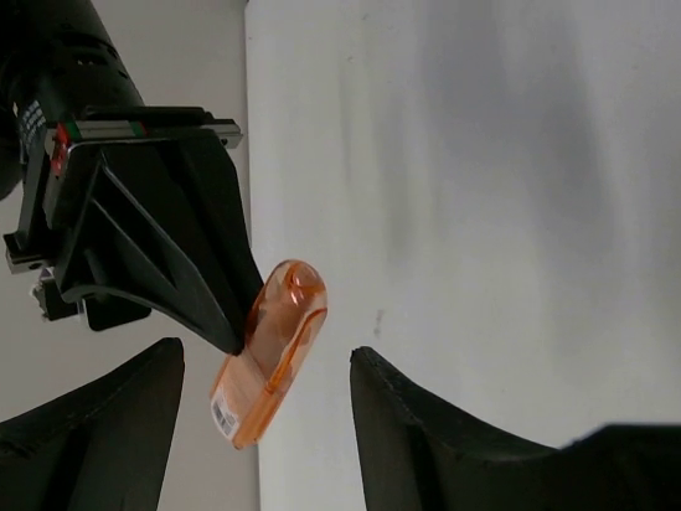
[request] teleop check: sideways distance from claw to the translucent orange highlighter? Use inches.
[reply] 0.1 to the right
